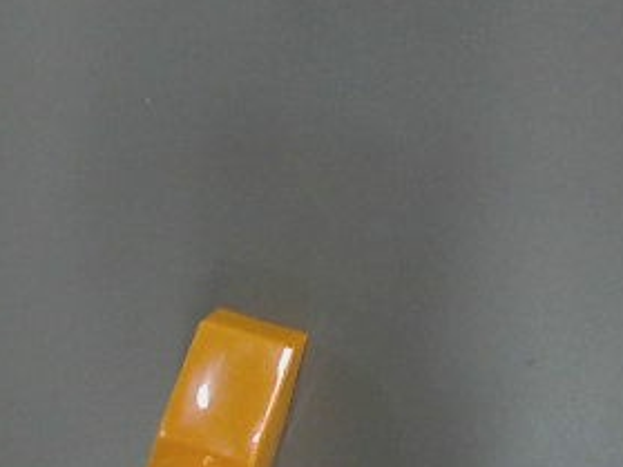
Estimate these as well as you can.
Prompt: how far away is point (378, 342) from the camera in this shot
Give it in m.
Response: 0.338 meters

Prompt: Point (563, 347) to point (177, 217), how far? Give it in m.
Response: 0.132 meters

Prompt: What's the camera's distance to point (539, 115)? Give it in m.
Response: 0.318 meters

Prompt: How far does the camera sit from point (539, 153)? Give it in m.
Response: 0.320 meters

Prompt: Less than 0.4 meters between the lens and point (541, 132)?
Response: Yes

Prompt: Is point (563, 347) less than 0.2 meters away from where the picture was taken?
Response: No

